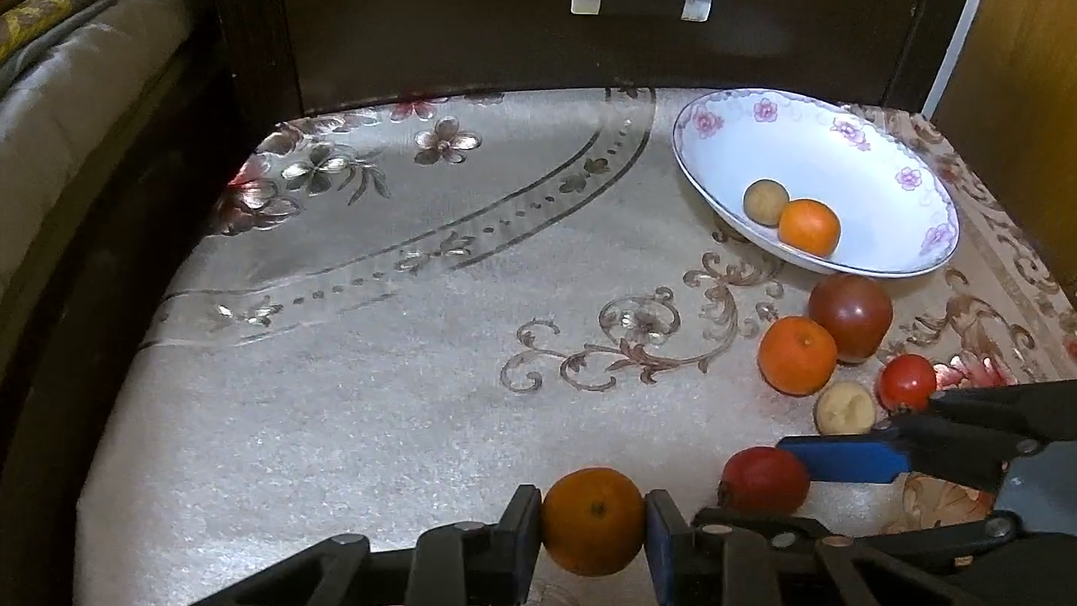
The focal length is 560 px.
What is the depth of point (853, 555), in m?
0.09
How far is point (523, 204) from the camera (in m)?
0.30
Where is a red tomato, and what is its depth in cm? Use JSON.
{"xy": [907, 383], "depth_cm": 22.6}
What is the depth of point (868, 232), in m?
0.30
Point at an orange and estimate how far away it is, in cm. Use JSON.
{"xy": [595, 514], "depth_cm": 14.1}
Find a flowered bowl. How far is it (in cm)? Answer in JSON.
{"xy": [898, 217], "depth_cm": 30.9}
